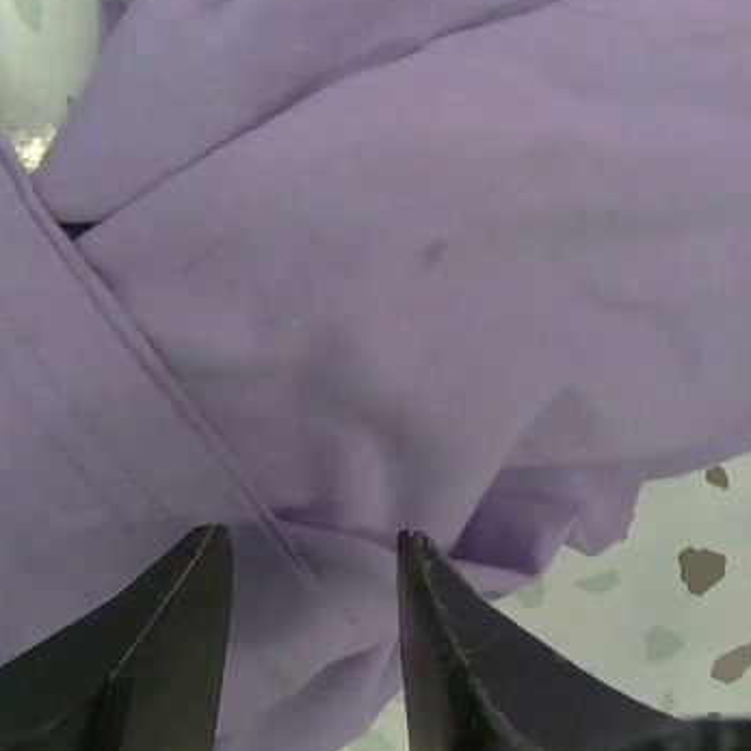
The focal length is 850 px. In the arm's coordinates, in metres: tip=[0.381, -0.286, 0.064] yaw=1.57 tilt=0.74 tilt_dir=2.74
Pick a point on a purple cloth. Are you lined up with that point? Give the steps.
Purple cloth: at (501, 200)
Where the gripper would land if lowered straight down: (282, 515)
Gap right in the image ~ 0.042 m
Gap up in the image ~ 0.061 m
Image right, in the arm's axes = (cos(yaw), sin(yaw)) = (cos(1.57), sin(1.57)) = (0.001, 1.000)
Image up, in the arm's axes = (-sin(yaw), cos(yaw)) = (-1.000, 0.001)
Move = gap right * image right + gap up * image up = 0.042 * (0.001, 1.000) + 0.061 * (-1.000, 0.001) = (-0.061, 0.042) m
Goal = tip + move = (0.381, -0.286) + (-0.061, 0.042) = (0.320, -0.244) m
Distance to move = sqrt((-0.061)**2 + 0.042**2) = 0.074 m
Lined up (within 0.02 m)? 0.074 >= 0.02, so no
